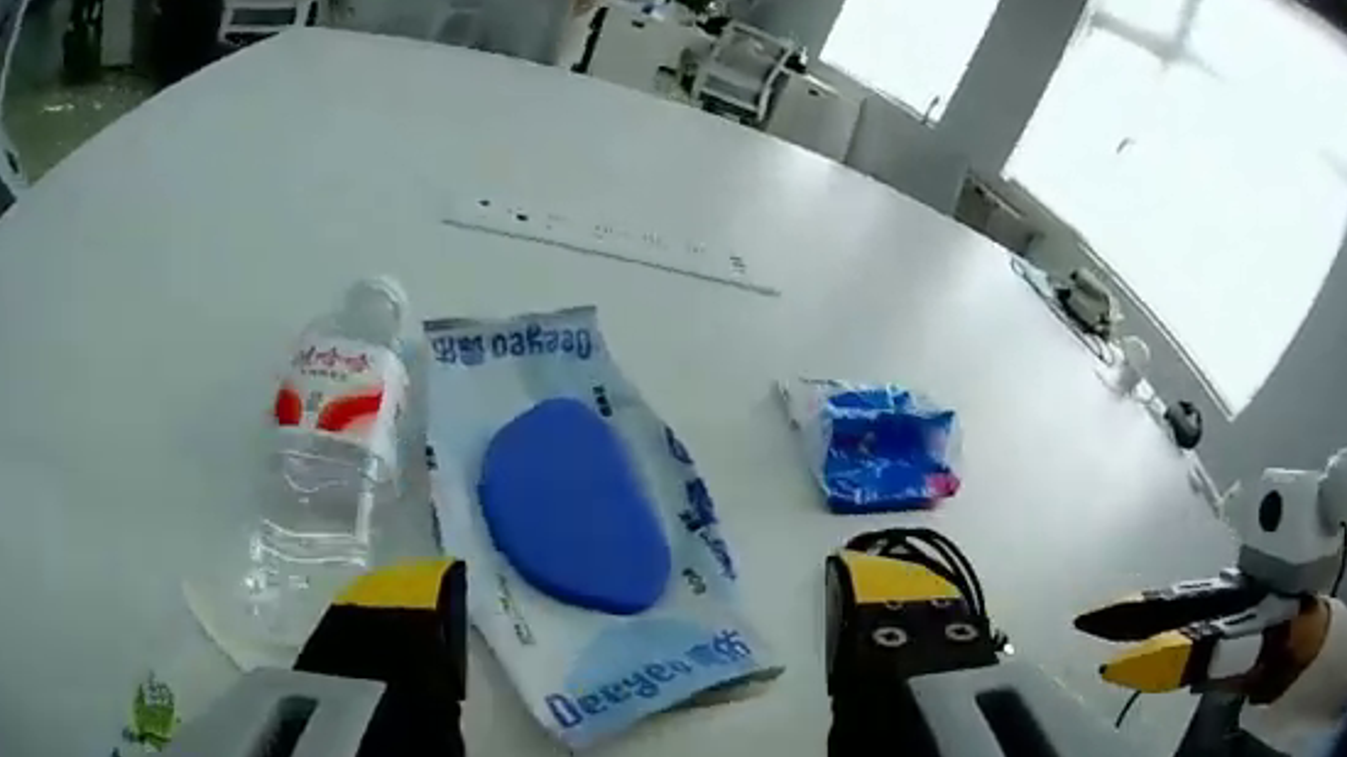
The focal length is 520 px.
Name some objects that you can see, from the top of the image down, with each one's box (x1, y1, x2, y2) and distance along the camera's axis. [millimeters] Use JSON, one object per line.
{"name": "white office chair", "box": [691, 22, 794, 125], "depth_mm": 2906}
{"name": "white office chair", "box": [845, 93, 967, 216], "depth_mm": 1282}
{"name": "white power strip", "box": [443, 196, 779, 296], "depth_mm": 390}
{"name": "clear plastic water bottle", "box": [245, 277, 409, 642], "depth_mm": 162}
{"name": "white blue wipes package", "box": [426, 306, 781, 750], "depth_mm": 194}
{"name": "blue snack packet", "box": [779, 380, 960, 514], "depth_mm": 312}

